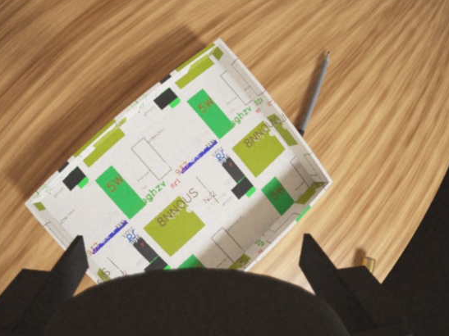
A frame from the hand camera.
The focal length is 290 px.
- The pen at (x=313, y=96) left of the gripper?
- Nope.
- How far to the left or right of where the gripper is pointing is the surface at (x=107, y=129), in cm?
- Left 6.7 centimeters.
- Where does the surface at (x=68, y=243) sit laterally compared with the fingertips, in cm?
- Left 10.4 centimeters.
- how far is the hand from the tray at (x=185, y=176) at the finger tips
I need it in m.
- 0.134 meters.
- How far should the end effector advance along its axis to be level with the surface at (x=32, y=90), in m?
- 0.135 meters.
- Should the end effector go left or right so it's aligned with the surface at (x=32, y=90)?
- Left.
